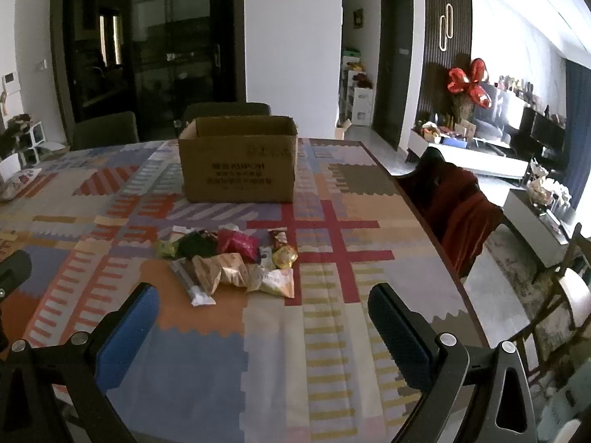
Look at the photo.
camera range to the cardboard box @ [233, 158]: 19.1 inches
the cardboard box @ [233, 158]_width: 9.0 inches
